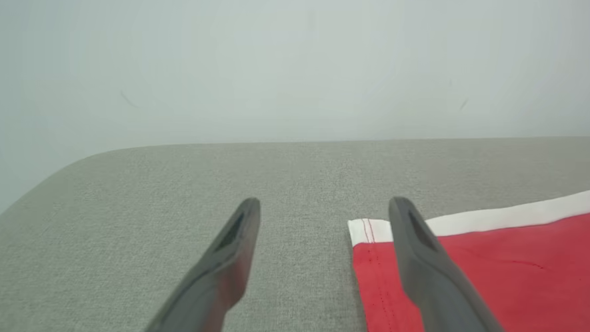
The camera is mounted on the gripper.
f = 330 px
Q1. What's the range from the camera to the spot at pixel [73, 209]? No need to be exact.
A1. I'd say 33 centimeters.

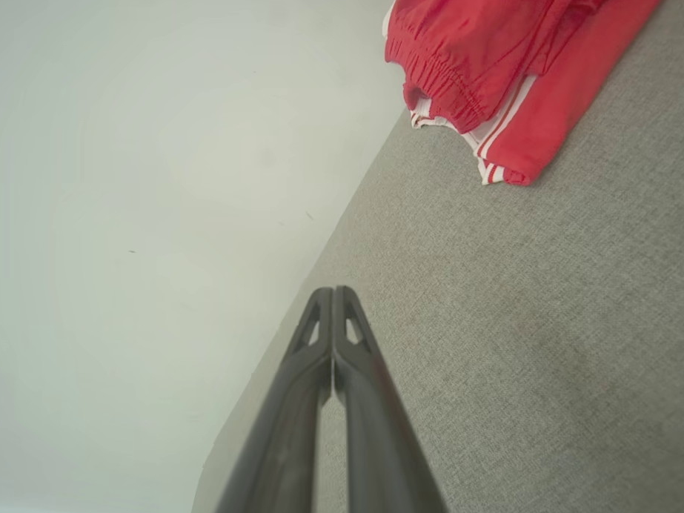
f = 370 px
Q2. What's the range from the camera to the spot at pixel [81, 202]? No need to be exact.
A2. I'd say 58 centimeters.

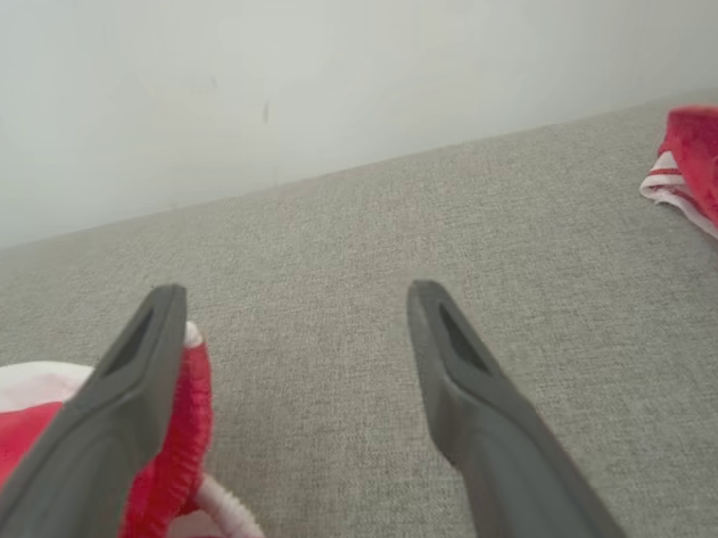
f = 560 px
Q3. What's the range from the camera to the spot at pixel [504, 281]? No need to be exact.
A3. I'd say 22 centimeters.

